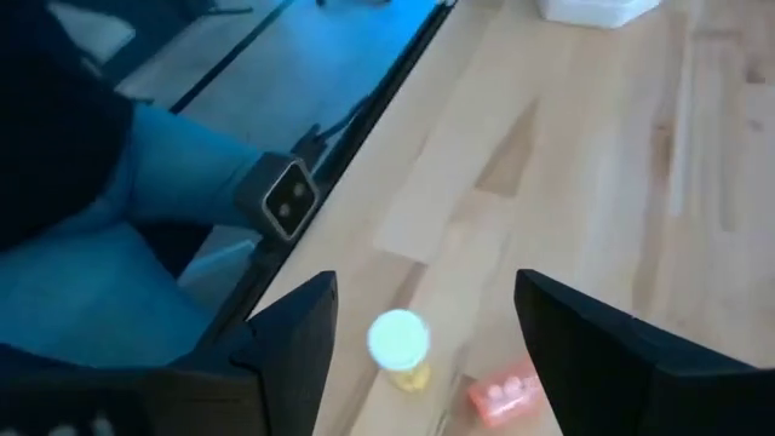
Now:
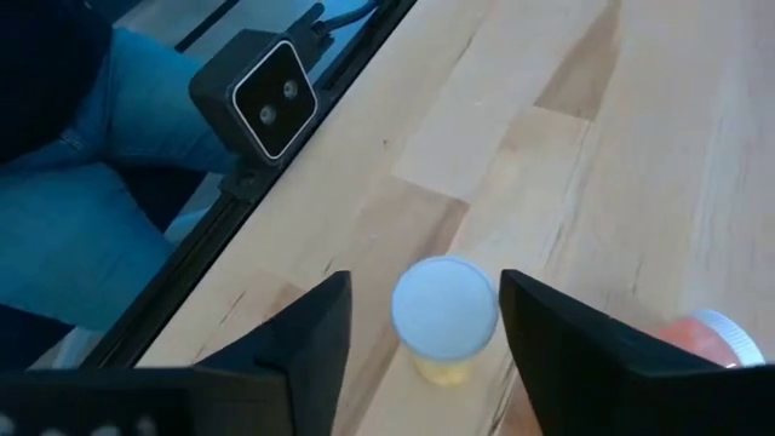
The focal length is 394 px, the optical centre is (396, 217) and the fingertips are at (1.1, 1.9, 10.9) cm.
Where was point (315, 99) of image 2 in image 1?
[315, 192]
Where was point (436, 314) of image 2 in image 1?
[394, 345]
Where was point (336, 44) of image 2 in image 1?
[329, 147]
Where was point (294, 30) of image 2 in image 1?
[300, 148]
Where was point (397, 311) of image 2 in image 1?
[371, 343]
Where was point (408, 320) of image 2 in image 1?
[378, 348]
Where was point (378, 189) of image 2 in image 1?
[362, 257]
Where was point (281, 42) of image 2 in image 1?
[292, 163]
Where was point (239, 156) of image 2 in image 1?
[264, 237]
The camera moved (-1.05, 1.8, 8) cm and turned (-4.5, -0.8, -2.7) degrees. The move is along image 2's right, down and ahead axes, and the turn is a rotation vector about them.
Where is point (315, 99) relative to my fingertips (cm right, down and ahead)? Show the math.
Same point in image 1: (315, 192)
Lens distortion: small
Corrected for the turn = (315, 192) rotated by (4.5, 0.8, 2.7) degrees = (322, 157)
Disparity in y = 157 - 99 = 58 px
Pixels from centre = 157 - 217 = -60 px
Depth = (focal length · move down - pixels from centre · move ahead) / disparity = (394 · 1.8 - (-60) · 8) / 58 = (709.2 - (-480)) / 58 = 1189.2 / 58 = 20.5 cm
Right of the camera = (x - centre x) · depth / focal length = (315 - 396) · 20.5 / 394 = -4.2 cm
Down from the camera = (y - centre y) · depth / focal length = (99 - 217) · 20.5 / 394 = -6.1 cm
Offset = (right, down, depth) - fingertips = (-4.2, -6.1, 20.5) - (1.1, 1.9, 10.9) = (-5.3, -8.0, 9.6) cm
Between the fingers? no
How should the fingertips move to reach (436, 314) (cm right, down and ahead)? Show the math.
Same point in image 1: (394, 345)
Lens distortion: small
Corrected for the turn = (394, 345) rotated by (4.5, 0.8, 2.7) degrees = (394, 311)
Disparity in x = 394 - 436 = -42 px
Pixels from centre = 394 - 396 = -2 px
Depth = (focal length · move right - pixels from centre · move ahead) / disparity = (394 · (-1.05) - (-2) · 8) / (-42) = (-413.7 - (-16)) / (-42) = -397.7 / (-42) = 9.5 cm
Right of the camera = (x - centre x) · depth / focal length = (436 - 396) · 9.5 / 394 = 1.0 cm
Down from the camera = (y - centre y) · depth / focal length = (314 - 217) · 9.5 / 394 = 2.3 cm
Offset = (right, down, depth) - fingertips = (1.0, 2.3, 9.5) - (1.1, 1.9, 10.9) = (-0.1, 0.4, -1.4) cm
Between the fingers? yes
